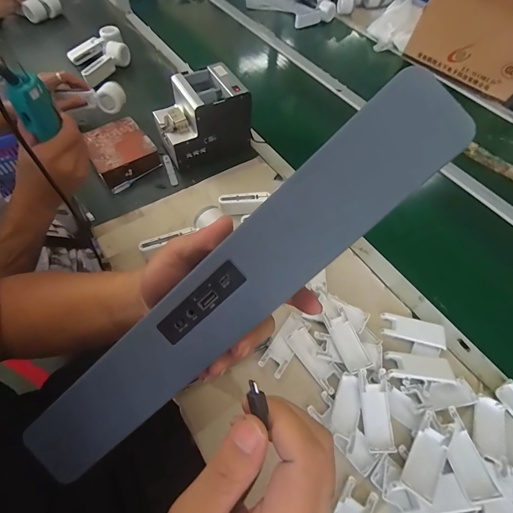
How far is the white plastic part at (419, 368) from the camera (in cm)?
47.5
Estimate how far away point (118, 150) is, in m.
0.673
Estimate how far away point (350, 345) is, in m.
0.478
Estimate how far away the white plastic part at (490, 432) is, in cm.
42.6
